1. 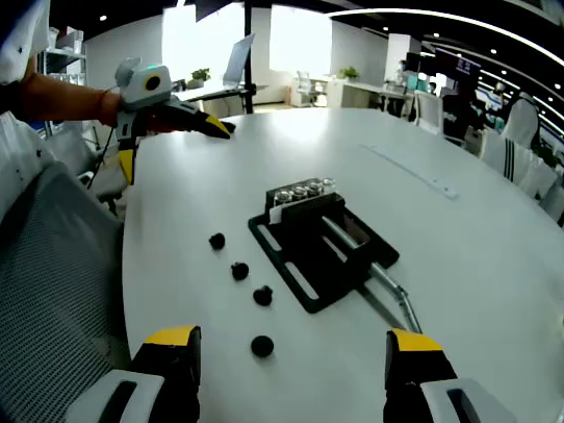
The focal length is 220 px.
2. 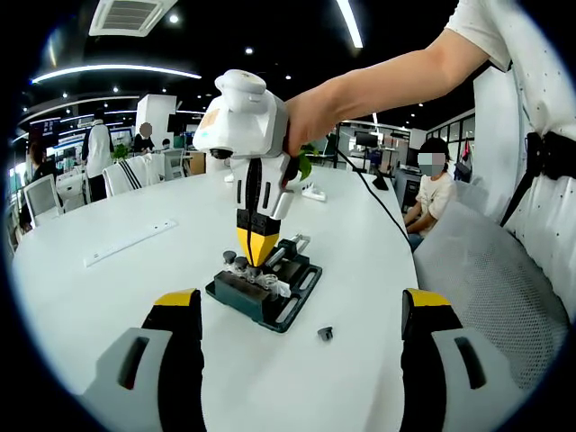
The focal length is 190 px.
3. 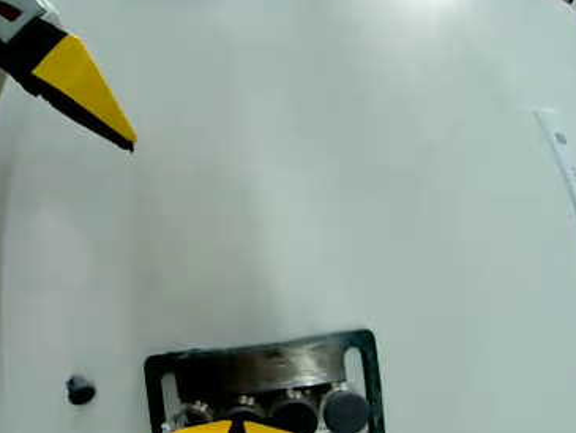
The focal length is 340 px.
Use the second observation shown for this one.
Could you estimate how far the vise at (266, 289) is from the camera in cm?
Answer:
That's 21.4 cm.
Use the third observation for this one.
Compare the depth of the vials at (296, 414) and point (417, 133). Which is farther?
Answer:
Point (417, 133).
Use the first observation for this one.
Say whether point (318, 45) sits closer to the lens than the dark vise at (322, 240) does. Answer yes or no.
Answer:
no
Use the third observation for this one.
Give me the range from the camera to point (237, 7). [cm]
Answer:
Depth: 30.0 cm.
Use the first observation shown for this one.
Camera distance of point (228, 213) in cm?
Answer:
It's roughly 31.3 cm from the lens.
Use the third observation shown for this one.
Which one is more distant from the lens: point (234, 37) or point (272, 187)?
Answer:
Point (234, 37) is further.
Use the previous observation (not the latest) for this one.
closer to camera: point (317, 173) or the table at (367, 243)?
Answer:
Going with the table at (367, 243).
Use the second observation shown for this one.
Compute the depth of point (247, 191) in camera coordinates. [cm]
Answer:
Around 20.8 cm.
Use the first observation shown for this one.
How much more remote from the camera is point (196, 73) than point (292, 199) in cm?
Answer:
Estimated 224.5 cm.
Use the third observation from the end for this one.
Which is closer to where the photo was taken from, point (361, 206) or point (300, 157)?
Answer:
Pretty sure it's point (361, 206).
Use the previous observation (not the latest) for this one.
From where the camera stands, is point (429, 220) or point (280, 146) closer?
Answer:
Point (280, 146), I think.
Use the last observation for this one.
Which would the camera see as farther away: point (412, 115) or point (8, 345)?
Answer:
Point (412, 115) is more distant.
